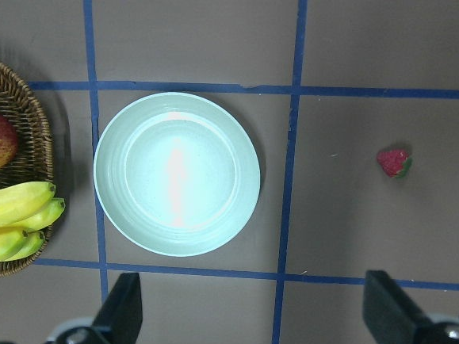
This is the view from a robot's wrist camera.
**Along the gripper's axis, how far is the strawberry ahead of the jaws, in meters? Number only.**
0.264

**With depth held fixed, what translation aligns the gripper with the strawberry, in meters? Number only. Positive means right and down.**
+0.172, -0.016

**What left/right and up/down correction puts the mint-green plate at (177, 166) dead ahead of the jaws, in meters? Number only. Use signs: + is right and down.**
-0.076, -0.006

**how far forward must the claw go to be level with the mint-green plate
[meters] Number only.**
0.297

